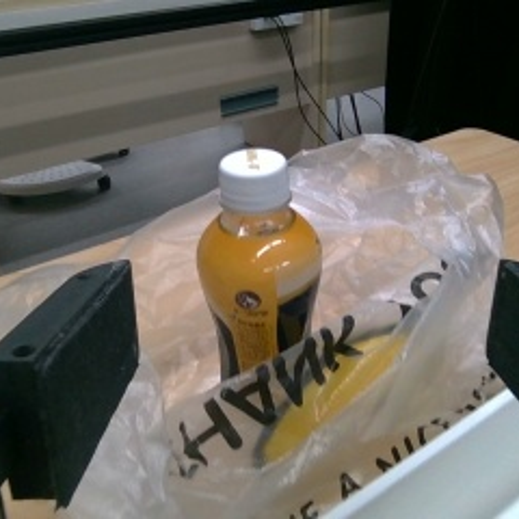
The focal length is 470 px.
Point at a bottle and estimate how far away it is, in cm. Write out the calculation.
Pixel: (258, 247)
Opposite edges: (235, 152), (280, 352)
Size in the image = sqrt((280 - 235)^2 + (352 - 152)^2) = 205 px
Actual size ≈ 9.5 cm
Depth = focal length * actual size / size in the image = 470 * 9.5 / 205 = 21.8 cm
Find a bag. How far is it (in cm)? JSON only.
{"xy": [258, 446], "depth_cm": 21.1}
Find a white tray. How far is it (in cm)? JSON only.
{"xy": [491, 470], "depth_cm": 20.9}
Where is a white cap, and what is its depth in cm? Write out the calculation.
Pixel: (256, 191)
Opposite edges: (219, 180), (288, 180)
Size in the image = 288 - 219 = 69 px
Actual size ≈ 2.9 cm
Depth = focal length * actual size / size in the image = 470 * 2.9 / 69 = 19.8 cm
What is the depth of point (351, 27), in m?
1.591
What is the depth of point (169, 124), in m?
1.436
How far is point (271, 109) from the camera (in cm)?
159.7
